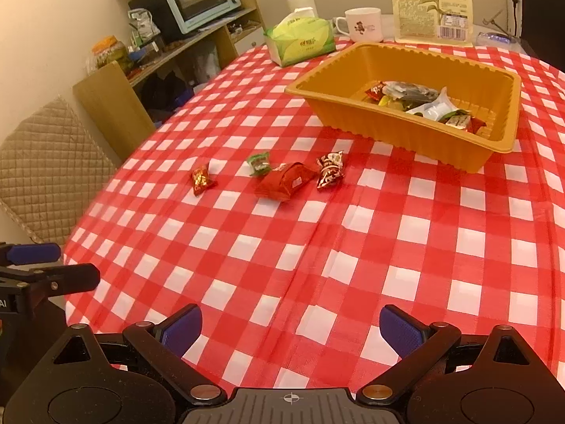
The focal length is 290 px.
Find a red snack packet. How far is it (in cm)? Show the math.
Location: (286, 179)
Edge pixels: (266, 197), (304, 164)
Size in pixels = √((304 − 266)² + (197 − 164)²) = 50 px
Actual size ≈ 5.5 cm
Distance = focal length × actual size / size in pixels = 290 × 5.5 / 50 = 31.9 cm
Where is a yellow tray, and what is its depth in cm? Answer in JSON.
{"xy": [334, 88], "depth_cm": 38.4}
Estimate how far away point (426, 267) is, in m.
0.23
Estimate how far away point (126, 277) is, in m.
0.31
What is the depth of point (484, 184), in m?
0.26
